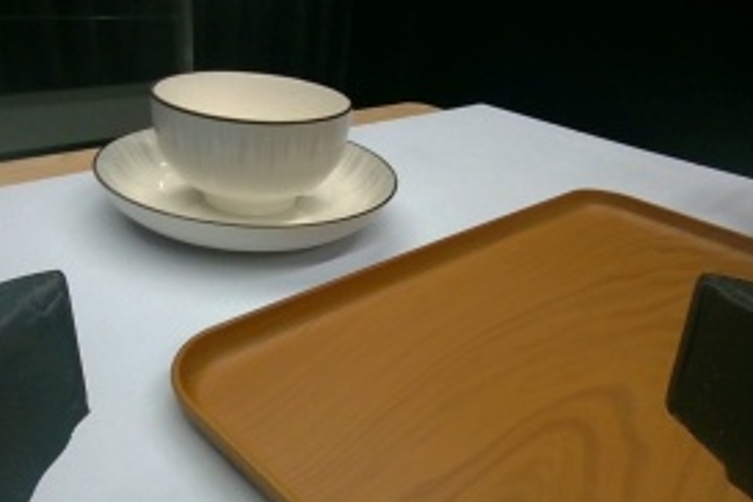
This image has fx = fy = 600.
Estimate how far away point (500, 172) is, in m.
0.51
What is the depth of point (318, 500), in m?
0.19
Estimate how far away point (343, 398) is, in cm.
23.2
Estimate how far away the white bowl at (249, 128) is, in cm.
32.3
